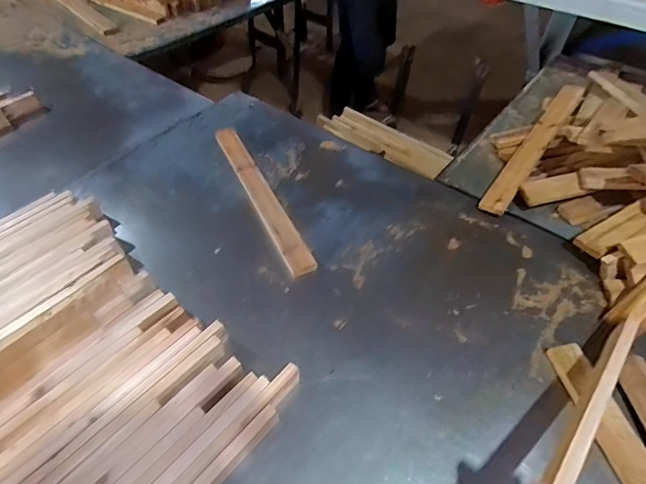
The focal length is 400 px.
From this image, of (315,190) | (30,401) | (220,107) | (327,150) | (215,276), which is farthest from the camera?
(220,107)

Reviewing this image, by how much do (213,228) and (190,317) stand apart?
0.798 feet

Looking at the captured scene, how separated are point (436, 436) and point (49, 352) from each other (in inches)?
23.73

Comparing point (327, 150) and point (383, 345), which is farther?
point (327, 150)

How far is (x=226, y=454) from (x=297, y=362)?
18.6cm

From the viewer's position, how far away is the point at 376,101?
2.373 meters

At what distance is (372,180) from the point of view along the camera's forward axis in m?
0.948

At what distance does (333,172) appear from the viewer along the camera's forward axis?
0.966 metres

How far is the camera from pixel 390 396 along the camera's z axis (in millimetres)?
638

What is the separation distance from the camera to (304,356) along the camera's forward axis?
67.7 cm

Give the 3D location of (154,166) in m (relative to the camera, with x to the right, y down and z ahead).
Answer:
(-0.423, -0.189, 0.974)

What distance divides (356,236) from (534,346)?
364 millimetres

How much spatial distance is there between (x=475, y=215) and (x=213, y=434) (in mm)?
673

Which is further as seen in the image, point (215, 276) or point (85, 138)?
point (85, 138)

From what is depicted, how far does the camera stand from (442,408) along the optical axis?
63.3 centimetres

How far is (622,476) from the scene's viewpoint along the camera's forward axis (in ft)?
1.911

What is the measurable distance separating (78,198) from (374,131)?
974 mm

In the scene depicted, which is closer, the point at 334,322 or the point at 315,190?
the point at 334,322

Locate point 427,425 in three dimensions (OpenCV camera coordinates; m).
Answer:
(0.153, 0.273, 0.616)

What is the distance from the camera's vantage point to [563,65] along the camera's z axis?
133.9 cm

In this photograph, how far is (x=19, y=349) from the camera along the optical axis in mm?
584

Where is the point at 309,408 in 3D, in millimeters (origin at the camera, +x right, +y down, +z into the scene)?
(-22, 257, 623)

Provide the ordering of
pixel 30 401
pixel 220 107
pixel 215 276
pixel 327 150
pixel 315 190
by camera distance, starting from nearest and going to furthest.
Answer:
pixel 30 401 → pixel 215 276 → pixel 315 190 → pixel 327 150 → pixel 220 107
